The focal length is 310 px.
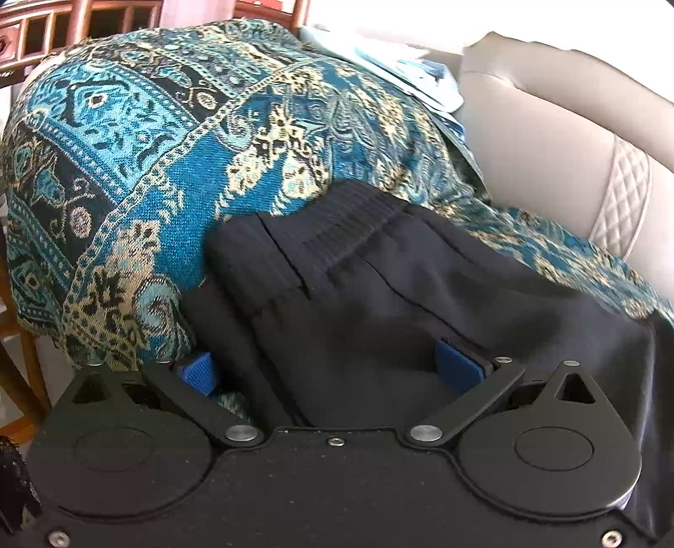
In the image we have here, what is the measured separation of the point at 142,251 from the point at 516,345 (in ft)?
0.613

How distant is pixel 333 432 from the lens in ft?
0.194

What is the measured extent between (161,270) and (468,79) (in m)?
0.639

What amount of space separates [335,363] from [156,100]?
6.35 inches

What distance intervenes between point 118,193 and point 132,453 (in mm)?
108

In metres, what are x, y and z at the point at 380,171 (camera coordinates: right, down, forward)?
(0.039, -0.086, 0.276)

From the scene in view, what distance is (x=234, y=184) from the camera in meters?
0.154

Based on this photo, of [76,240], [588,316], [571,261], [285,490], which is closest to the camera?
[285,490]

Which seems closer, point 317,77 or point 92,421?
point 92,421

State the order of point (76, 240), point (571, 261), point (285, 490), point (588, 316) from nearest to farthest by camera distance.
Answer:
point (285, 490) → point (76, 240) → point (588, 316) → point (571, 261)

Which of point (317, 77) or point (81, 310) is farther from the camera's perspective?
point (317, 77)

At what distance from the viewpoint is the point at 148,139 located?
4.81 inches

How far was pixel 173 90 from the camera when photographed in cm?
14.0

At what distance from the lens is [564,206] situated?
422 millimetres

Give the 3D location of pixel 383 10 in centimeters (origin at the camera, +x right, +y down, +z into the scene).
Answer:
(15.4, -84.4, 77.8)

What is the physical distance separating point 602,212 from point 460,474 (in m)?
0.559

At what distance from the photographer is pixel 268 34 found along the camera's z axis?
11.06 inches

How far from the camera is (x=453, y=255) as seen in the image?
0.198 metres

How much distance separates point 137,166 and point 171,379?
0.317ft

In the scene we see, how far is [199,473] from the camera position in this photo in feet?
0.141

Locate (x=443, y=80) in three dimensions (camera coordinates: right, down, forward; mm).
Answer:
(214, -372, 528)

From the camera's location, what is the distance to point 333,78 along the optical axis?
0.273 metres
